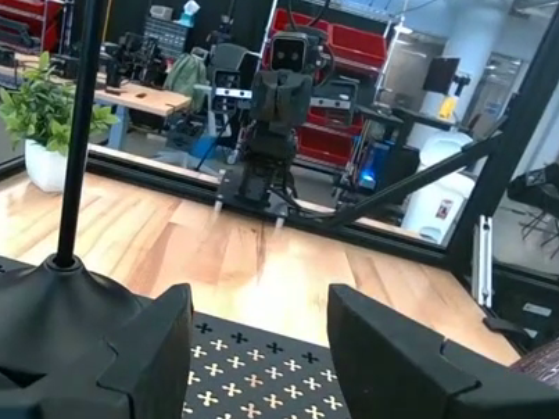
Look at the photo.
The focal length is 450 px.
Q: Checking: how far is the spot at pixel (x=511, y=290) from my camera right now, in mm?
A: The depth is 820 mm.
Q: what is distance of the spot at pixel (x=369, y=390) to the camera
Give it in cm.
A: It's about 8.5 cm away.
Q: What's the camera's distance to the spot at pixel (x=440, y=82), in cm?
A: Approximately 412.9 cm.
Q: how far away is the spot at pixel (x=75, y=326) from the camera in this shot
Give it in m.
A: The camera is 0.145 m from the spot at pixel (x=75, y=326).
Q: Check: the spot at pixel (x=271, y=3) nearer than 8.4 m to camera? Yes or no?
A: yes
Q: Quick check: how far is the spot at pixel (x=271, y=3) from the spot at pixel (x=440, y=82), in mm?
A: That's roughly 1779 mm.
